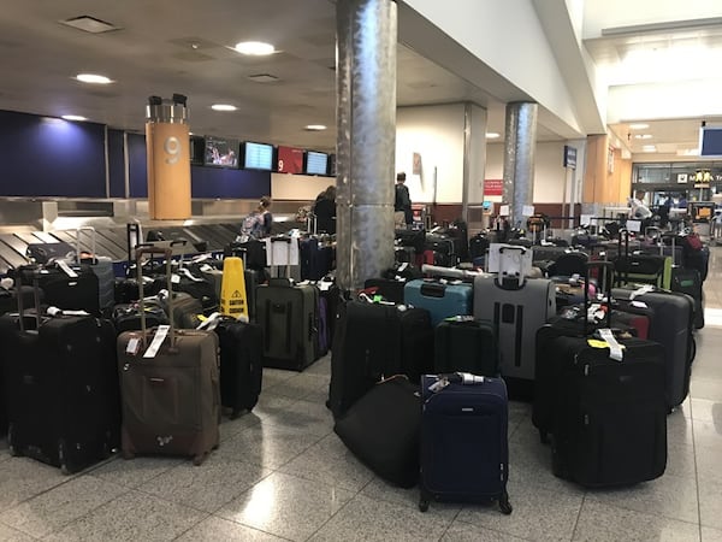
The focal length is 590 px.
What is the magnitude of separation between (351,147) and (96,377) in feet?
9.27

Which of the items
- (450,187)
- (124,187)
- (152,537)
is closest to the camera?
(152,537)

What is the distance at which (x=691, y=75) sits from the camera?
14672mm

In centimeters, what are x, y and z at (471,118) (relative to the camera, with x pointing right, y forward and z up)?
(205, 1095, 284)

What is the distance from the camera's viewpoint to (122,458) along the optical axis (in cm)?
331

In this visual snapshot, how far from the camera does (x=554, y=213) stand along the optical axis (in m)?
18.7

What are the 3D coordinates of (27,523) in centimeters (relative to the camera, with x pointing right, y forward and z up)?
(-152, 266, -114)

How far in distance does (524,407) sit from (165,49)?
5.63 m

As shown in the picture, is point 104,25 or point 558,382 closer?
point 558,382

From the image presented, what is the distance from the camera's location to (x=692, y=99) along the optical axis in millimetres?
14969

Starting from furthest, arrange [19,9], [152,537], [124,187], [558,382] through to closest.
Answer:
1. [124,187]
2. [19,9]
3. [558,382]
4. [152,537]

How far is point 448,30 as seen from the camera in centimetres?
605

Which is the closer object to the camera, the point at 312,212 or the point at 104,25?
the point at 104,25

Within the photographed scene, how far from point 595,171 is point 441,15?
42.9ft

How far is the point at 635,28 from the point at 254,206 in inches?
486

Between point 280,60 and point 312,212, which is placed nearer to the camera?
point 280,60

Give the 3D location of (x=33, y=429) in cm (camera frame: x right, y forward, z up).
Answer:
(-180, 321, -87)

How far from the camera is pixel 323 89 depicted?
31.2ft

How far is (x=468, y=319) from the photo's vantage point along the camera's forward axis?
12.4ft

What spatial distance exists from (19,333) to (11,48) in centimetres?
514

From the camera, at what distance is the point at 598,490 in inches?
119

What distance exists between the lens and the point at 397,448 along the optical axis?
9.89 feet

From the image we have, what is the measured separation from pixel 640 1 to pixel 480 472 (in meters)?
11.5
